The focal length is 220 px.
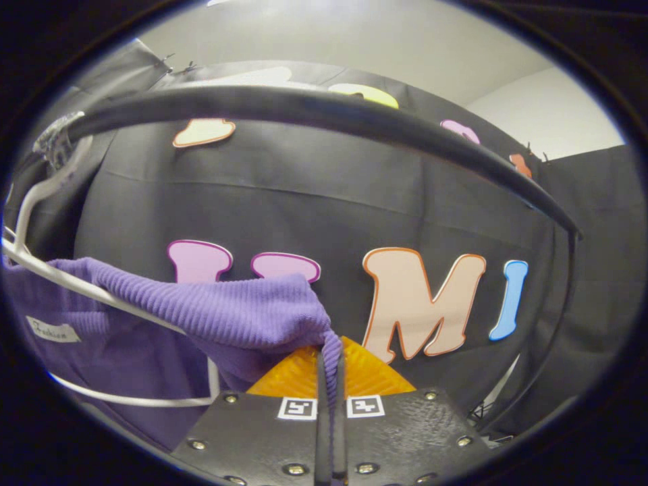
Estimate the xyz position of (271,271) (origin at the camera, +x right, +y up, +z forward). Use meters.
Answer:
(-0.092, -0.056, 0.367)

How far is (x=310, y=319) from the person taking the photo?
0.118 meters

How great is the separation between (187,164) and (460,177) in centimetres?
66.6

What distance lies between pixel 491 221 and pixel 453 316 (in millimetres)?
310

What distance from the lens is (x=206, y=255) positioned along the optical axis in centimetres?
35.7

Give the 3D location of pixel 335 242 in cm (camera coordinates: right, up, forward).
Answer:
(2.1, 0.1, 38.6)

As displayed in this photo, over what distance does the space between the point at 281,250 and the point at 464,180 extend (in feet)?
1.655

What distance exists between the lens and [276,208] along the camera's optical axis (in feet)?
1.254

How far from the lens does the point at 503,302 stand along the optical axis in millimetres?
433

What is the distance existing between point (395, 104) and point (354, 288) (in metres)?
0.577

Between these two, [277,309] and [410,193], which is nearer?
[277,309]

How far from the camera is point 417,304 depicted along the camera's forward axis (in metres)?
0.378

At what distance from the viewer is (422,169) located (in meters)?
0.447

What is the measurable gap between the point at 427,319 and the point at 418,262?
0.472 feet

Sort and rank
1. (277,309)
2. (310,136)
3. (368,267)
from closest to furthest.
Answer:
(277,309), (368,267), (310,136)

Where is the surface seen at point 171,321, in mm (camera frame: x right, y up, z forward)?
(-91, -52, 96)

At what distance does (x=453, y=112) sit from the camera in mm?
529

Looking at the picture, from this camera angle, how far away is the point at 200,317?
0.101m

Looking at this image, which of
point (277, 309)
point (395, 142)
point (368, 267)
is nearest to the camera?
point (395, 142)

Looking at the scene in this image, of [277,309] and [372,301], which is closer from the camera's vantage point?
[277,309]

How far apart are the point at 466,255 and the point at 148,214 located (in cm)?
70.8

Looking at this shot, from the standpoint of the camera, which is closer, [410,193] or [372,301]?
[372,301]

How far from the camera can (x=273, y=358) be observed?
0.126m
